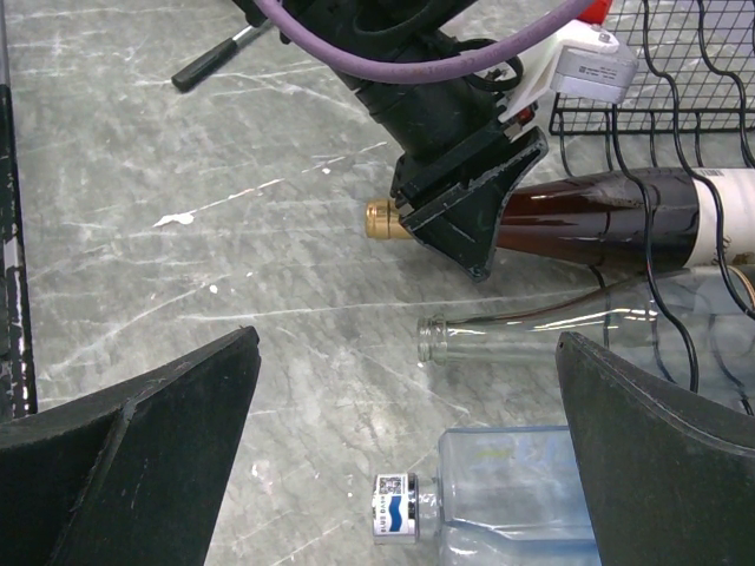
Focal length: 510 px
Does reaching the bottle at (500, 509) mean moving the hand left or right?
That's right.

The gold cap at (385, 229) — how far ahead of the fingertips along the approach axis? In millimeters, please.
Looks like 172 mm.

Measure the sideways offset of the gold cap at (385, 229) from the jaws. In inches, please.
Roughly 0.9 in left for the gold cap at (385, 229).

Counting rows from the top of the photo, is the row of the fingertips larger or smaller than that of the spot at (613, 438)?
The row number is smaller for the fingertips.

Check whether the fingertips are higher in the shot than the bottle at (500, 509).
Yes.

